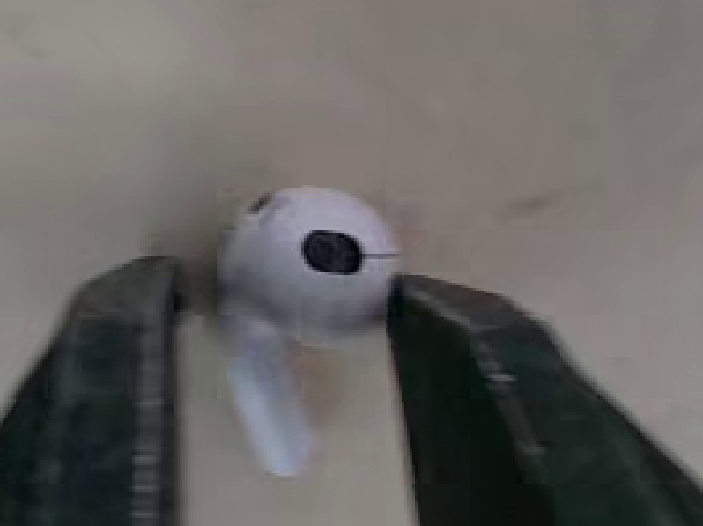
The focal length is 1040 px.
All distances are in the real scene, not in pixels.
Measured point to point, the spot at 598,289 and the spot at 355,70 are 0.035 m apart.
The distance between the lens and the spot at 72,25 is 0.092 m.
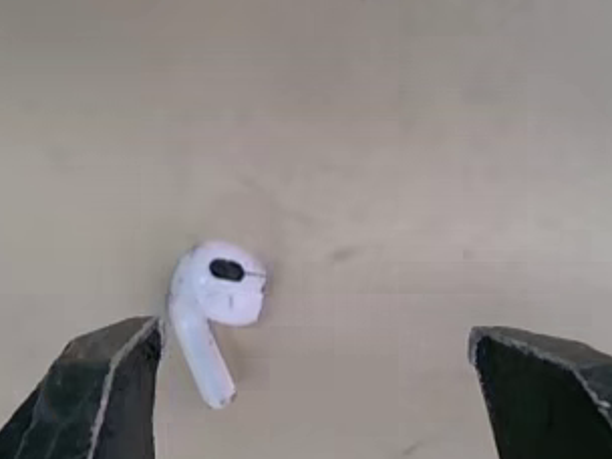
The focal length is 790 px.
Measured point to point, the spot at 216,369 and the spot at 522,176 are 0.065 m apart.
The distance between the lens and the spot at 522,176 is 0.144 m.
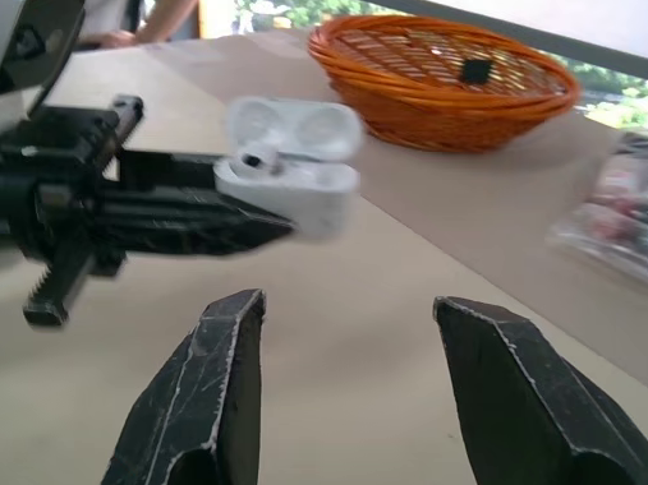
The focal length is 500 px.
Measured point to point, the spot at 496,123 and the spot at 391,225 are 0.144 m apart.
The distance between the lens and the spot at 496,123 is 0.427 m.
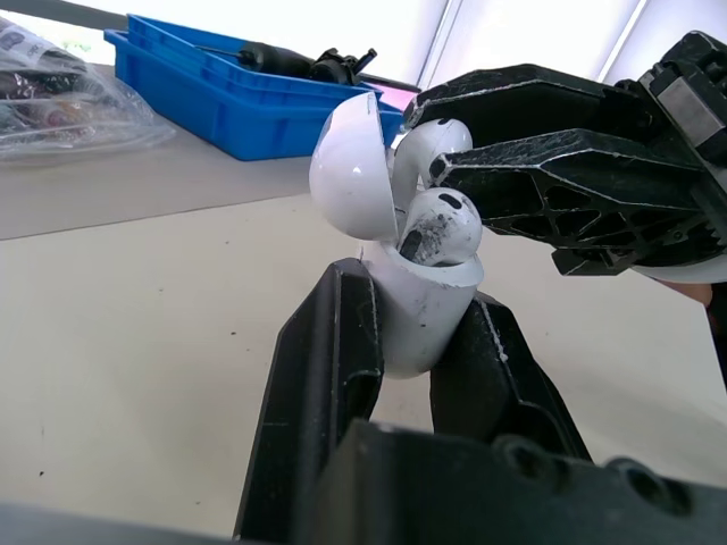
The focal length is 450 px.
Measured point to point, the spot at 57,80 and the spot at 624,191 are 0.402 m apart.
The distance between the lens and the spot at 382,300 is 0.074 m.
